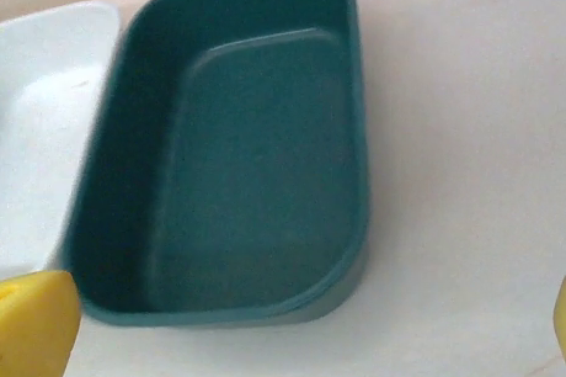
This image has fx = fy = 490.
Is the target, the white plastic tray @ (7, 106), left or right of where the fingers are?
left
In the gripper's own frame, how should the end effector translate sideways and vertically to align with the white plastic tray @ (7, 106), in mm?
left by 267; down by 101
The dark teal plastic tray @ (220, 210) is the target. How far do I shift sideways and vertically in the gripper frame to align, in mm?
left by 61; down by 117
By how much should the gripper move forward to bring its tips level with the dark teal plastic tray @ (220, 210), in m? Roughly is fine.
0.18
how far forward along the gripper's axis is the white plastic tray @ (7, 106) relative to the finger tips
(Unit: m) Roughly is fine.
0.31
